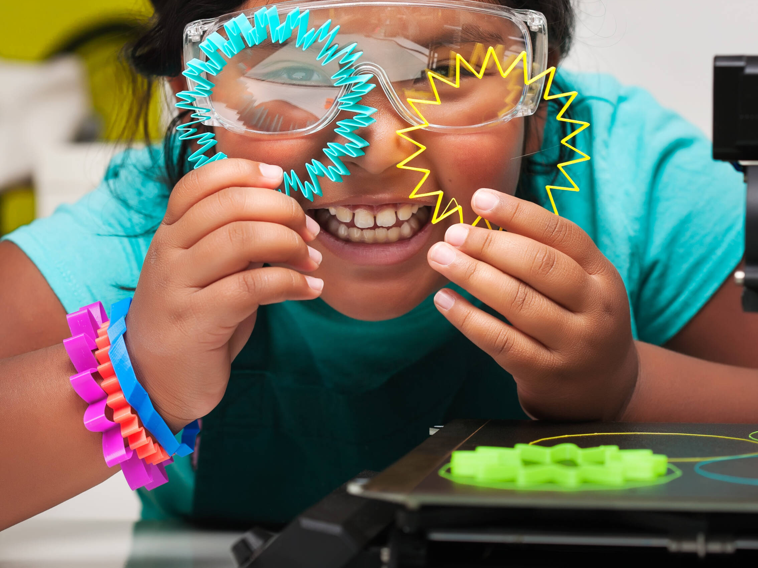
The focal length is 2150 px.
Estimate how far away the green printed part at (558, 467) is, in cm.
76.7
